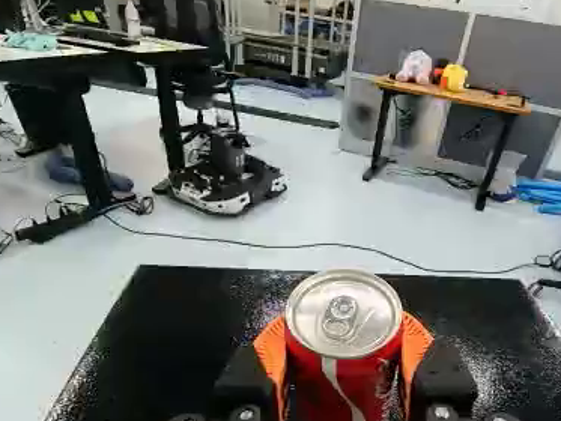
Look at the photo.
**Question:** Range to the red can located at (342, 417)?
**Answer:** About 17 cm

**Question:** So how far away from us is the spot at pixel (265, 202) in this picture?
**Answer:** About 241 cm

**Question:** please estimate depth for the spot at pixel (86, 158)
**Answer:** About 194 cm

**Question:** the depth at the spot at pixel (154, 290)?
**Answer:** About 39 cm

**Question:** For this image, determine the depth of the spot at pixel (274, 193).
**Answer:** About 243 cm

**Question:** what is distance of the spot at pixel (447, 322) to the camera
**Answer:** About 35 cm

